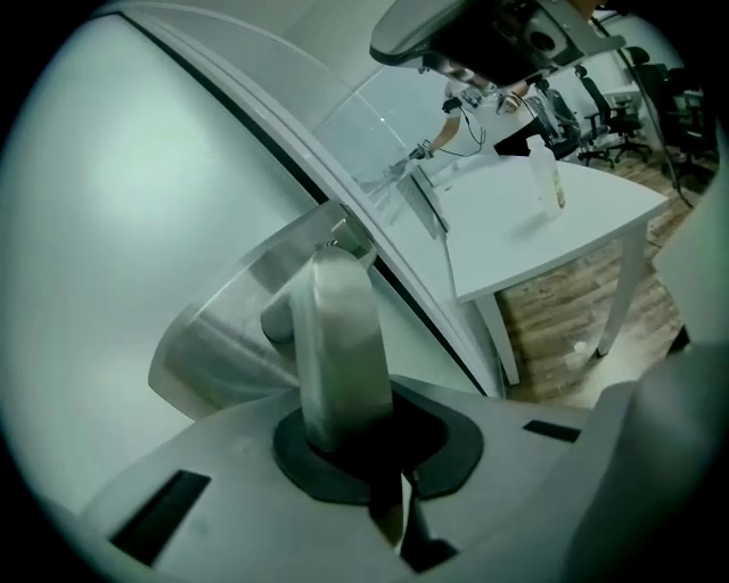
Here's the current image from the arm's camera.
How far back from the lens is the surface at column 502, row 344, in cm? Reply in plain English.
The surface at column 502, row 344 lies at roughly 48.3 centimetres from the camera.
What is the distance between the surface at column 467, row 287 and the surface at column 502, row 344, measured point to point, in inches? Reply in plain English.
The estimated distance from the surface at column 502, row 344 to the surface at column 467, row 287 is 12.1 inches.
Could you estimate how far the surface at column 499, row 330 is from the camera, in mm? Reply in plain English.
The z-distance from the camera to the surface at column 499, row 330 is 450 millimetres.
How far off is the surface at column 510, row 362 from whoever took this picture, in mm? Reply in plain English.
Relative to the camera, the surface at column 510, row 362 sits at a depth of 535 millimetres.
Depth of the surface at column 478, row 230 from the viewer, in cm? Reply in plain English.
In camera coordinates, the surface at column 478, row 230 has a depth of 49.5 centimetres.
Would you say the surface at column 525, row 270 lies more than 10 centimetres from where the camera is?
yes
